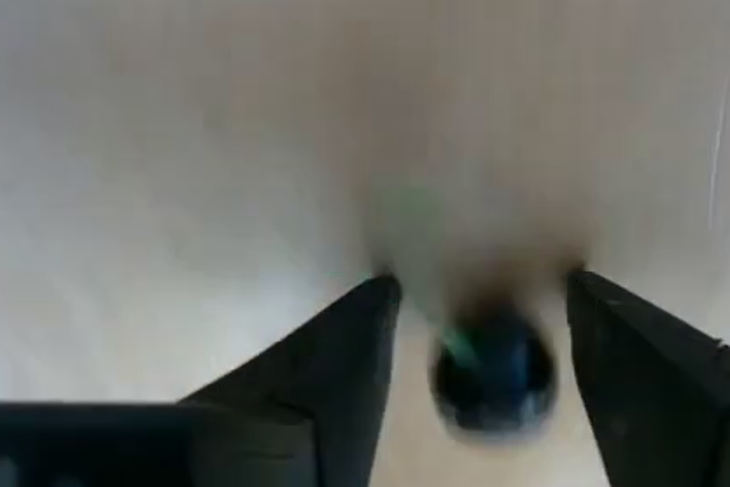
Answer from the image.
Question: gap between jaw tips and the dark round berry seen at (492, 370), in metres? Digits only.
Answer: 0.020

